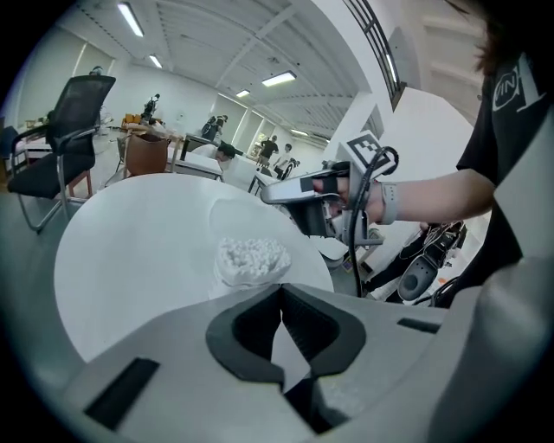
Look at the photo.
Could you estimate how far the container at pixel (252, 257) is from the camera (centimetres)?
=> 11.1
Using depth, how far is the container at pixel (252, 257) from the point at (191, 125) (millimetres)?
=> 6100
